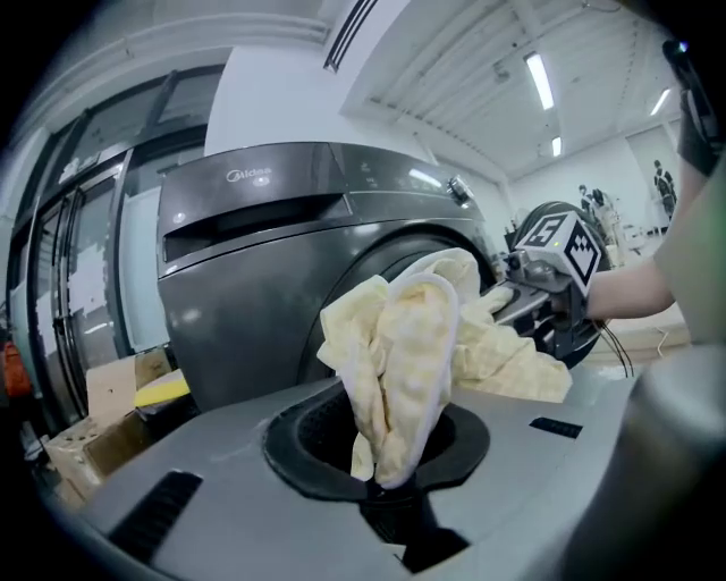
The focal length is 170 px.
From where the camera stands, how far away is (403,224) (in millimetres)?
202

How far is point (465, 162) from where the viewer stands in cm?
274.0

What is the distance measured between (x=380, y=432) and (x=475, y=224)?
1.296ft

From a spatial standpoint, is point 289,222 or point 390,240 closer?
point 289,222

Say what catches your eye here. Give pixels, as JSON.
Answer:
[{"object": "cloth", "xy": [403, 352]}]

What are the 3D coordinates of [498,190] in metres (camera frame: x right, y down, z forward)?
(3.772, -2.865, 3.863)

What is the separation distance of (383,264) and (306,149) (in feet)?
0.556

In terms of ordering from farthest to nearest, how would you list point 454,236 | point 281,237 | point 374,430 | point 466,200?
point 466,200, point 454,236, point 281,237, point 374,430

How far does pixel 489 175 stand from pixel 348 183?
5343mm

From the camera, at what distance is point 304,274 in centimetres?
14.4

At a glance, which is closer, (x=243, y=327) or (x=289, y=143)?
(x=243, y=327)

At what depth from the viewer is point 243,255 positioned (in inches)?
4.86

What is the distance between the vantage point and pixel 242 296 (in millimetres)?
120

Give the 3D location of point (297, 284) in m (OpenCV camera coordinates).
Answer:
(-0.060, -0.004, 0.140)

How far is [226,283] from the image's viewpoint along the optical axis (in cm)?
11.6

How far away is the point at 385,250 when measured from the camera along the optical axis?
201 mm

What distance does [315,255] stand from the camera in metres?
0.150

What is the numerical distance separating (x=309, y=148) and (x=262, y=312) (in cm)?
19.4
